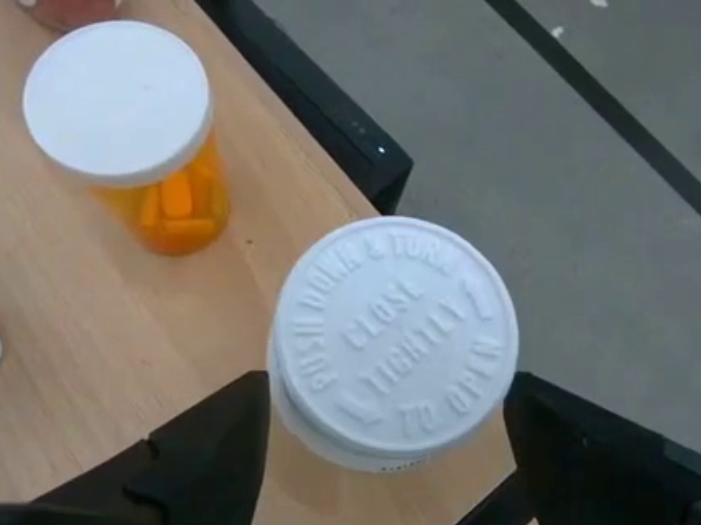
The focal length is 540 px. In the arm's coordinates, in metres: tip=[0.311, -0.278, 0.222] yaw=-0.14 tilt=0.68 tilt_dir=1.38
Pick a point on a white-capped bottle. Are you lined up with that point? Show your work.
White-capped bottle: pixel (392, 336)
Where the gripper would land, going straight down: (396, 392)
Gap right in the picture ≈ -0.003 m
Gap up in the picture ≈ 0.007 m
Picture right, in the arm's axes = (cos(yaw), sin(yaw)) = (cos(-0.14), sin(-0.14)) = (0.990, -0.140)
Picture up, in the arm's axes = (-sin(yaw), cos(yaw)) = (0.140, 0.990)
Move = gap right · picture right + gap up · picture up = -0.003 · (0.990, -0.140) + 0.007 · (0.140, 0.990) = (-0.002, 0.007) m
New position = tip + move = (0.311, -0.278) + (-0.002, 0.007) = (0.309, -0.271) m
Length of the move = √((-0.002)² + 0.007²) = 0.007 m
Lined up (within 0.02 m)? 0.007 < 0.02, so yes
